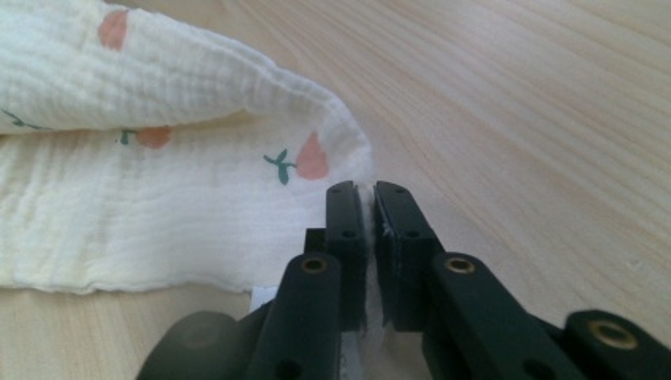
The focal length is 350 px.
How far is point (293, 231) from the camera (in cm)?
9.8
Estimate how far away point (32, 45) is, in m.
0.116
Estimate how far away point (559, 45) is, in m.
0.141
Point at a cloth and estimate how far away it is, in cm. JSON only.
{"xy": [178, 149], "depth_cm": 13.0}
